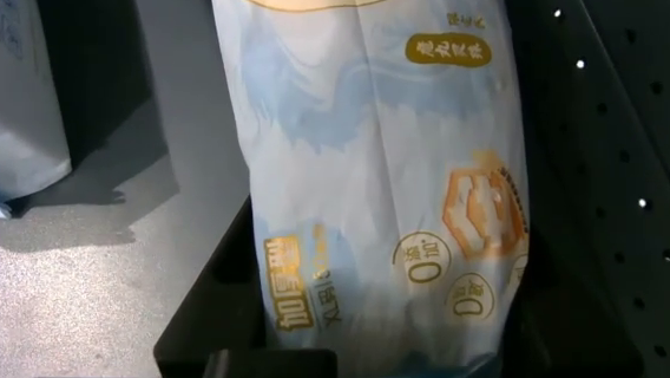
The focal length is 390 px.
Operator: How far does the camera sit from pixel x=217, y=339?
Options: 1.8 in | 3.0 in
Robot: 3.0 in
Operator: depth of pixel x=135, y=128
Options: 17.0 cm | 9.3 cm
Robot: 17.0 cm
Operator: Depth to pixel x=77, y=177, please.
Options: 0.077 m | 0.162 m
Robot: 0.162 m
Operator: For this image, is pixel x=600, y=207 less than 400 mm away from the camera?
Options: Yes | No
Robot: Yes
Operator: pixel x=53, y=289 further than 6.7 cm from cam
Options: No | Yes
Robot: Yes
